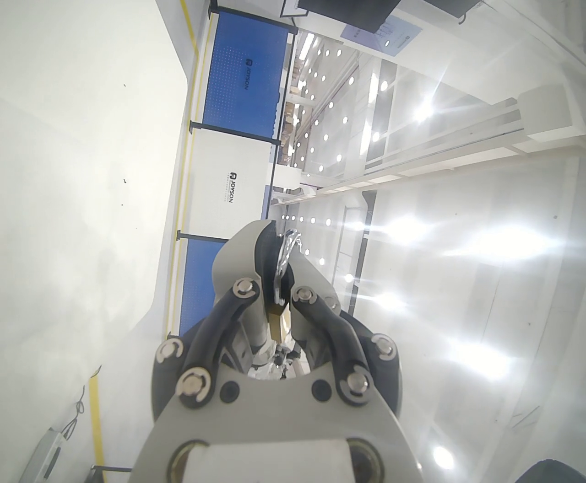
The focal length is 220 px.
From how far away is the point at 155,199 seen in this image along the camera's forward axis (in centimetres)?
48.3

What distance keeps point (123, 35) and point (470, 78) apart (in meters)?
4.487

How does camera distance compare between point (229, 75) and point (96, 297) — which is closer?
point (96, 297)

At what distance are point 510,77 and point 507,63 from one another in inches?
11.30

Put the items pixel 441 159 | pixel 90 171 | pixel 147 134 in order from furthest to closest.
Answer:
pixel 441 159
pixel 147 134
pixel 90 171

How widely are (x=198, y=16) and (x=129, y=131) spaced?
9.925ft

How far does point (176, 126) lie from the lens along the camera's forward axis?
517mm

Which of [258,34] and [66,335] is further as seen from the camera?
[258,34]

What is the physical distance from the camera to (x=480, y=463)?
2.837 m

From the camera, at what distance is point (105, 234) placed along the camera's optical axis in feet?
1.026

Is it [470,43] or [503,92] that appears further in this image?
[503,92]

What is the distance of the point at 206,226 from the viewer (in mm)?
2945

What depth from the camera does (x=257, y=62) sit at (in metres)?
2.648

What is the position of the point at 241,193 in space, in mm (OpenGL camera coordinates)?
(-570, 640, -2914)

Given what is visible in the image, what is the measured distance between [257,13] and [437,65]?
253.8cm

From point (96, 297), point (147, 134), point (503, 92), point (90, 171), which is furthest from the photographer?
point (503, 92)

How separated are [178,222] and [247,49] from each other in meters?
2.362

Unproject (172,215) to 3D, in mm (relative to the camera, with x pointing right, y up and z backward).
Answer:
(-1432, 336, -2783)

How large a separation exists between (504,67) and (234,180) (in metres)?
3.928

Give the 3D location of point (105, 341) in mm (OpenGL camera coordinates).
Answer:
(-313, -175, -365)

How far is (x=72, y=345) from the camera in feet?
0.892

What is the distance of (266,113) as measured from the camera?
276.9 centimetres

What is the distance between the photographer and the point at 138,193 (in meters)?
0.398
